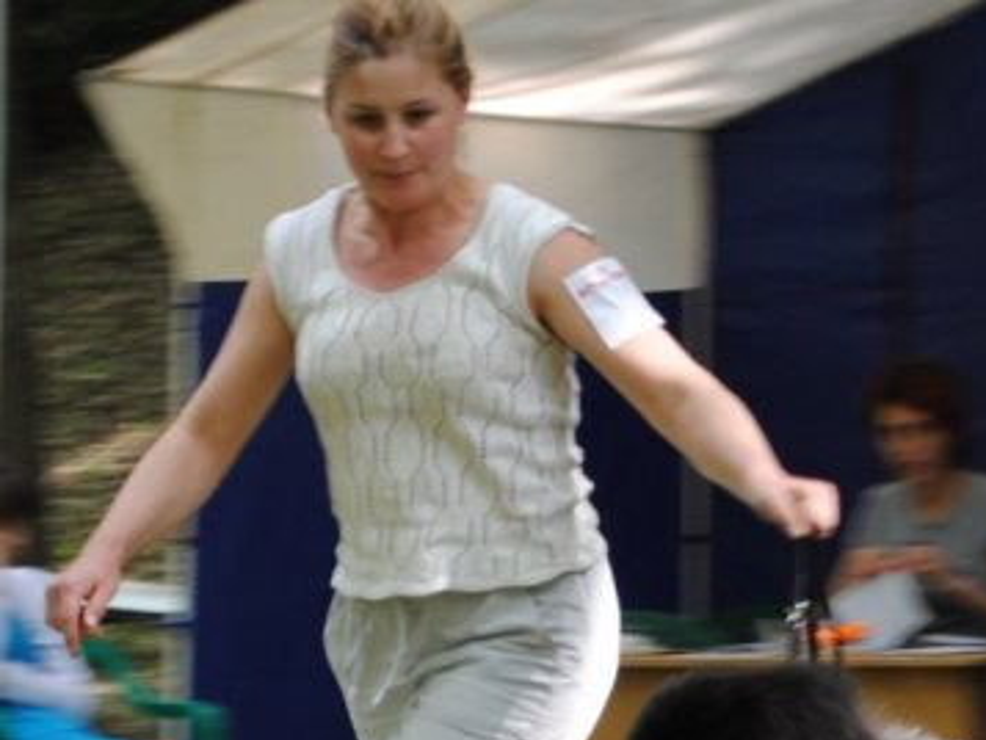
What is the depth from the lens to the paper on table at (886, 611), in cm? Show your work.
Opposite edges: (832, 621), (922, 591)
Real size across the view ≈ 25.3 cm
Size in pixels = √((922 − 832)² + (621 − 591)²) = 95 px
Focal length ≈ 6330 px
Depth = focal length × real size ÷ size in pixels = 6330 × 25.3 ÷ 95 = 1685.8 cm
